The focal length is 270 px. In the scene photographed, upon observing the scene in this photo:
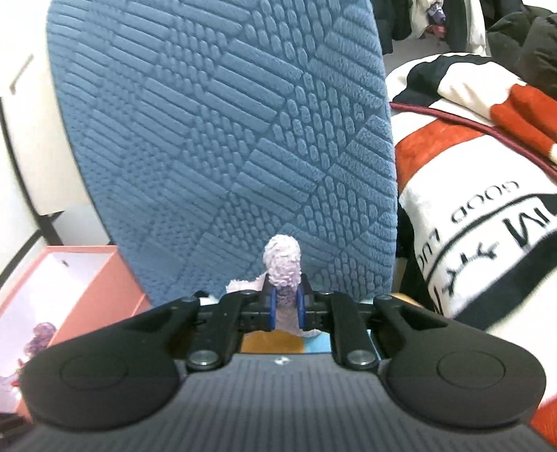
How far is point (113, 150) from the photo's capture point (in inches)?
9.19

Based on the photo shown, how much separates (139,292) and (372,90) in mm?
386

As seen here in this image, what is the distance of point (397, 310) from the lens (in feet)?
0.271

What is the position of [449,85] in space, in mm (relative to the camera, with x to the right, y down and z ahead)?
(241, -198, 287)

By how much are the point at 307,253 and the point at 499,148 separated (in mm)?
226

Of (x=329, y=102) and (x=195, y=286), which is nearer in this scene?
(x=329, y=102)

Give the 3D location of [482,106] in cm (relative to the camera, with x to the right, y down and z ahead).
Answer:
(24.9, -14.5, 23.5)

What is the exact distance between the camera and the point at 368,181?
0.182 meters

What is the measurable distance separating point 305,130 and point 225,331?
14.4 cm

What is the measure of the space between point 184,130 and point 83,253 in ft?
1.190

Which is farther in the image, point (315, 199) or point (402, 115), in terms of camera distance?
point (402, 115)

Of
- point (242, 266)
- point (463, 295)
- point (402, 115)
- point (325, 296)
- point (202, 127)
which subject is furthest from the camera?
point (402, 115)

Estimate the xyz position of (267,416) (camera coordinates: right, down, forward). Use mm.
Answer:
(-2, 37, 43)

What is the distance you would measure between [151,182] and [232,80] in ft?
0.430

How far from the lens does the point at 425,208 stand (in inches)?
9.02

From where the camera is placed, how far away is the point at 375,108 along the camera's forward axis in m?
0.151

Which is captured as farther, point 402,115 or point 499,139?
point 402,115

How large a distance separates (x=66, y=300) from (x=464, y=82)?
0.863 m

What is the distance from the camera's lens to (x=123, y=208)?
27.2 centimetres

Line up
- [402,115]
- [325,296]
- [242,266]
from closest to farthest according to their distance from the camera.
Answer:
[325,296] < [242,266] < [402,115]

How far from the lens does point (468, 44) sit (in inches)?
27.40

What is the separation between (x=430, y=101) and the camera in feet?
1.068

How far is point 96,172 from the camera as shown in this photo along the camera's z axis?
0.258 metres
